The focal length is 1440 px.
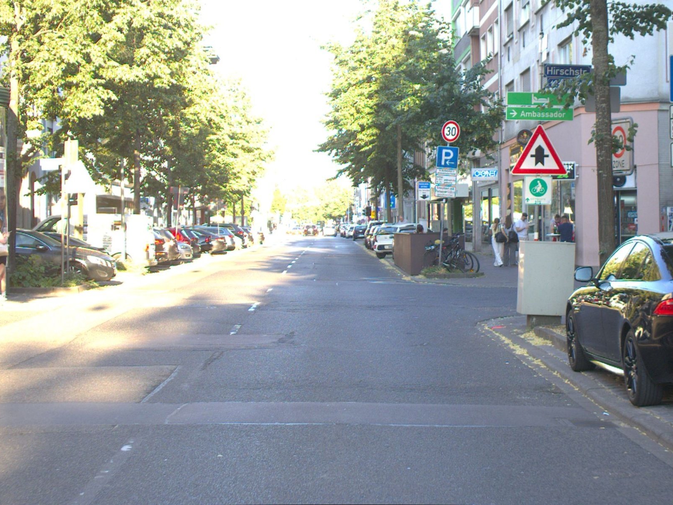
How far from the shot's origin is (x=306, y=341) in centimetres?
1899

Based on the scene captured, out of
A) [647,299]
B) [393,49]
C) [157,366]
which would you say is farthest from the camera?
[393,49]

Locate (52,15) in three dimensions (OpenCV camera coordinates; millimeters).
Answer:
(-6786, -5613, 34410)

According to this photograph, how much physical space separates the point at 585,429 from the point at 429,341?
7921 mm

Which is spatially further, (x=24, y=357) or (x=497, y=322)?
(x=497, y=322)

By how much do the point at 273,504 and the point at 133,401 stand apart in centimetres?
471

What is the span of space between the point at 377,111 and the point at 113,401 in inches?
2152

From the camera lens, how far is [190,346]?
18400 millimetres

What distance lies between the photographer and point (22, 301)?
28507 millimetres

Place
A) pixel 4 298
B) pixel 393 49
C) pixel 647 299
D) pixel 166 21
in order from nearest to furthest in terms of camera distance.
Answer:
1. pixel 647 299
2. pixel 4 298
3. pixel 166 21
4. pixel 393 49

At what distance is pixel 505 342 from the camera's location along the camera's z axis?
1923 centimetres

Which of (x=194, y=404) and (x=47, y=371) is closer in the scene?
(x=194, y=404)

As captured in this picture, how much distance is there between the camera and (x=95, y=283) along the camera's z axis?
1323 inches

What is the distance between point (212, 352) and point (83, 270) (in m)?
17.2

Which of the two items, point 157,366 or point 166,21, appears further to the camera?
point 166,21

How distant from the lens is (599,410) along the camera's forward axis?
12663mm

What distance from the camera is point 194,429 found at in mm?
10840

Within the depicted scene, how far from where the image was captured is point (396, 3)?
65439 millimetres

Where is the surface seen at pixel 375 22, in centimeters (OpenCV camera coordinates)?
(183, -1064, 6721)

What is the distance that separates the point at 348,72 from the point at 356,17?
2601 millimetres

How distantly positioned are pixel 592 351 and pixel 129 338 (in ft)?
23.7

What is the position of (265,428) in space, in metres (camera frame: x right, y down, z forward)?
(-0.54, 1.32, 10.88)

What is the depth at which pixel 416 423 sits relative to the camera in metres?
11.3
